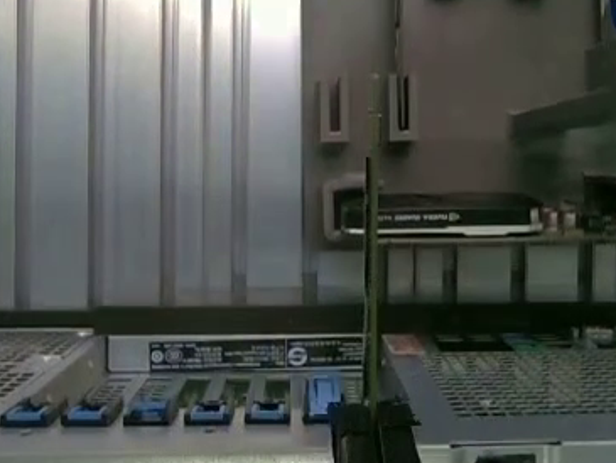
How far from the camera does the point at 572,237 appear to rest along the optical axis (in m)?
0.296

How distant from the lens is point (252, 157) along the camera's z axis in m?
0.369

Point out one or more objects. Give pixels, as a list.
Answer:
- ram (370,256)

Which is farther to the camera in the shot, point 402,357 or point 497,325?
point 497,325

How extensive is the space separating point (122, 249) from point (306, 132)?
12.0cm

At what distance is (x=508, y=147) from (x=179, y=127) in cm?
18.4

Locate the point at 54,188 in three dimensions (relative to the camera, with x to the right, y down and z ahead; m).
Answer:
(-0.139, -0.024, 0.371)

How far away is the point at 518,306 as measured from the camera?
367mm

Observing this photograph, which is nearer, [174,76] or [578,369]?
[578,369]

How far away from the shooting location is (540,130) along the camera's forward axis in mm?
329

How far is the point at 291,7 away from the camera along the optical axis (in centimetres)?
36.4

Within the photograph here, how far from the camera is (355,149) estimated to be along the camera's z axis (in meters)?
0.361

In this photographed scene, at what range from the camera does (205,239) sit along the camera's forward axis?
1.225 feet

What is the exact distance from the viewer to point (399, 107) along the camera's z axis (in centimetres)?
34.4

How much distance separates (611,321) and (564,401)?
13.3cm

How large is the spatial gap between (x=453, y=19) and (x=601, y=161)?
0.116 m

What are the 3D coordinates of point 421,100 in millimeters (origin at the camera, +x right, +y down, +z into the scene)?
(63, -72, 361)
